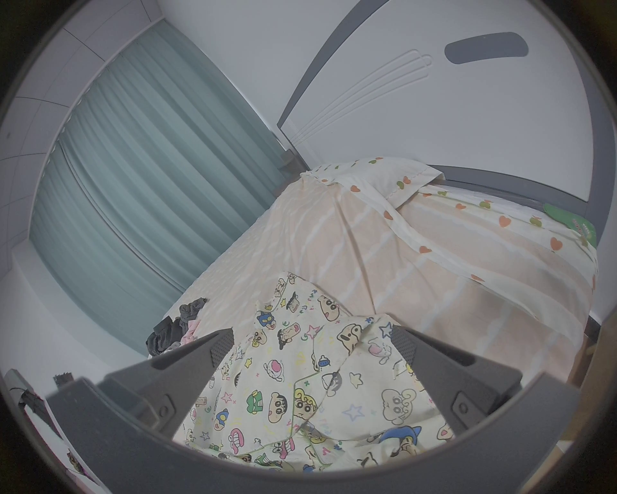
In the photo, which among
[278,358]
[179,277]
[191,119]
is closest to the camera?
[278,358]

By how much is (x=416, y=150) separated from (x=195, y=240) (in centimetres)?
166.5

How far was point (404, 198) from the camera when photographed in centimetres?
32.7

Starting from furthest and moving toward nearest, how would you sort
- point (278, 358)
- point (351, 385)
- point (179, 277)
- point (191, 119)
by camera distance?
point (179, 277) > point (191, 119) > point (278, 358) > point (351, 385)

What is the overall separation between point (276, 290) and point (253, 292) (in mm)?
134

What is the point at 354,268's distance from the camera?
27.5 centimetres

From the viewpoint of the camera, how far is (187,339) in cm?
55.5

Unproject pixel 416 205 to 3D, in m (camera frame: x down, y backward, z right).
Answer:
(-0.095, -0.333, 0.247)

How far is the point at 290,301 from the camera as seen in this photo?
0.349 m

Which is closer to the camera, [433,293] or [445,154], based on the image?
[433,293]

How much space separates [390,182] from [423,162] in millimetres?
151

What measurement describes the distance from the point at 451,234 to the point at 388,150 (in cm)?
33.0

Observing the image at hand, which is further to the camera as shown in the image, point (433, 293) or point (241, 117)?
point (241, 117)

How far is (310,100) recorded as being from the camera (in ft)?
1.784

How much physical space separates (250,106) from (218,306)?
1545 millimetres

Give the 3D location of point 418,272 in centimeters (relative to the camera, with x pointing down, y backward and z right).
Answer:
(3.9, -22.4, 16.7)

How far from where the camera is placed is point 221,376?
310mm

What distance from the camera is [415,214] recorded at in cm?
32.1

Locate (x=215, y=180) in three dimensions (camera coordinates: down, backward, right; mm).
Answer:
(-567, -1240, -792)

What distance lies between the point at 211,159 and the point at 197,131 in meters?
0.289

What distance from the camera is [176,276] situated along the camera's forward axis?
137.3 centimetres

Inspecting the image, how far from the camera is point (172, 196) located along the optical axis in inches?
45.15
